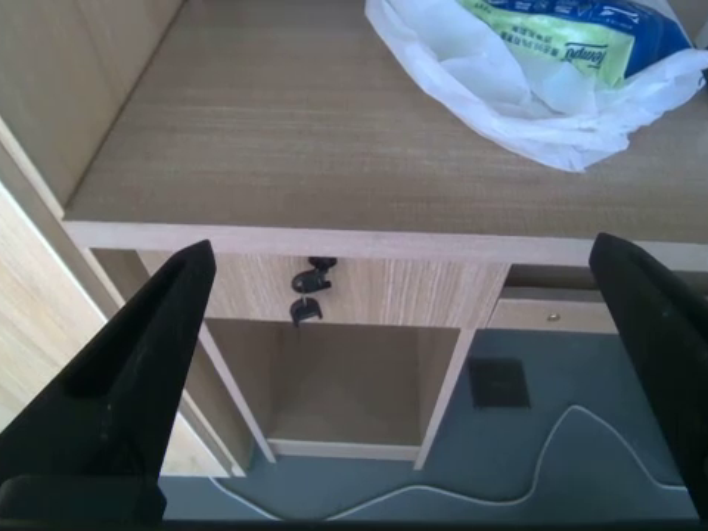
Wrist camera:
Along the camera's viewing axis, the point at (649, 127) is 39.7cm out.
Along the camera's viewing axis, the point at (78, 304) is 39.7cm out.
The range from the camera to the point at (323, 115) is 40.1cm.
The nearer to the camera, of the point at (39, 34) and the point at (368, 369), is the point at (39, 34).
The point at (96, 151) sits 37.2cm from the camera.
